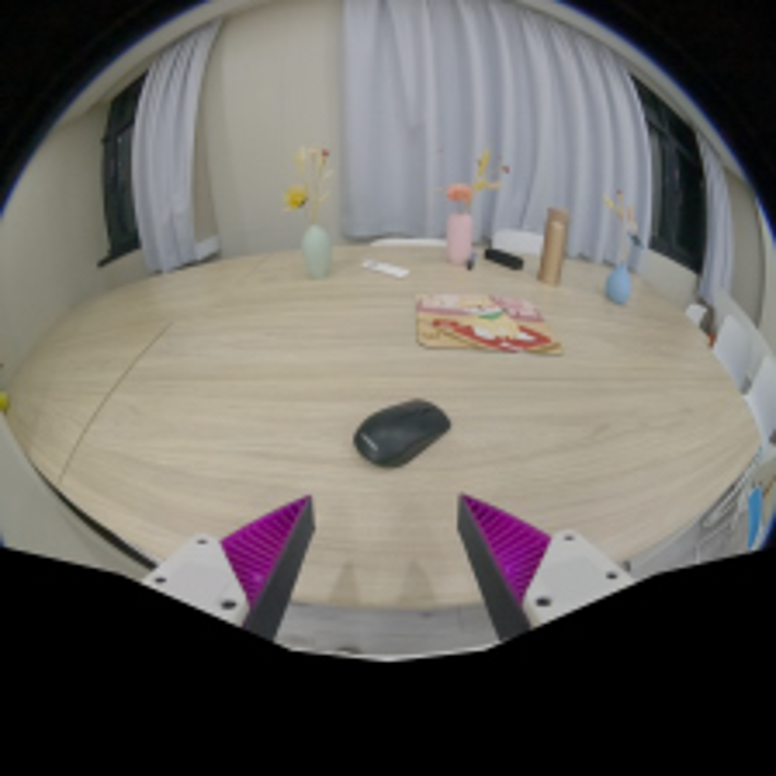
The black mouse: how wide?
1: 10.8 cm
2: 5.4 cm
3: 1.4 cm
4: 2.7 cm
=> 2
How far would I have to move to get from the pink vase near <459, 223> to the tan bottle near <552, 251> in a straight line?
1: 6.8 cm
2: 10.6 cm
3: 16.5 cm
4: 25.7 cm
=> 4
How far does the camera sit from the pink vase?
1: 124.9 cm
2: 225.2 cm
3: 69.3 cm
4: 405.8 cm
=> 3
